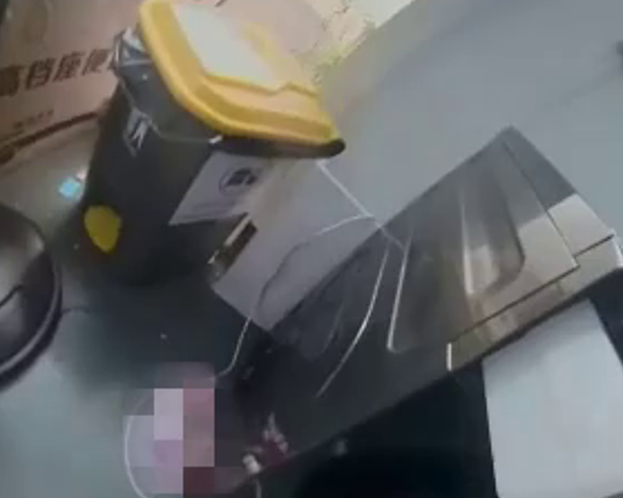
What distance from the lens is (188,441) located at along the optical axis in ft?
1.830

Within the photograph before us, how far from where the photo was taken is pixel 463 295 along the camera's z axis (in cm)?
26.2

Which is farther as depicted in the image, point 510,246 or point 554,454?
point 510,246

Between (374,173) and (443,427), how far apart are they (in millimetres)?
779

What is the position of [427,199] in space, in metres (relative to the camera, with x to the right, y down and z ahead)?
(0.197, -0.094, 0.596)

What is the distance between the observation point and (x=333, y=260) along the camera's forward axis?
0.836 m

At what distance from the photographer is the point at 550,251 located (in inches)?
8.03

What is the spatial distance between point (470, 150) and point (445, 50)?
0.814 ft

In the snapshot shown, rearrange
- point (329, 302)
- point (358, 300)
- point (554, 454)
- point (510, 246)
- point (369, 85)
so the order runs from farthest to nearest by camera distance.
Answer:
1. point (369, 85)
2. point (329, 302)
3. point (358, 300)
4. point (510, 246)
5. point (554, 454)

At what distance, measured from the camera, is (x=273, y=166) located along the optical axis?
0.812 meters

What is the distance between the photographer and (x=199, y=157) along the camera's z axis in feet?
2.124

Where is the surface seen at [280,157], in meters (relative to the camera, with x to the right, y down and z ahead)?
(-0.064, -0.178, 0.725)

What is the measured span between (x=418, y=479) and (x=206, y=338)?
808mm

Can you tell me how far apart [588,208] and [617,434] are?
0.177 m

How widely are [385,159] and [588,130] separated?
52.6 cm

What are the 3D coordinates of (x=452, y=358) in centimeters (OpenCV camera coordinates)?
(9.5, 7.4, 21.4)

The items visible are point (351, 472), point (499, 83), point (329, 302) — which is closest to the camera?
point (351, 472)

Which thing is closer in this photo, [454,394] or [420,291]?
[454,394]

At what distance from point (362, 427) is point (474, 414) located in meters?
0.098

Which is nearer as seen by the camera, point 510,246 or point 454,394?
point 454,394

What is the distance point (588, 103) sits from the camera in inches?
25.77

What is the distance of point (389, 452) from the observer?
0.262 metres

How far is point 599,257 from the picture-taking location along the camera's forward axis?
156mm
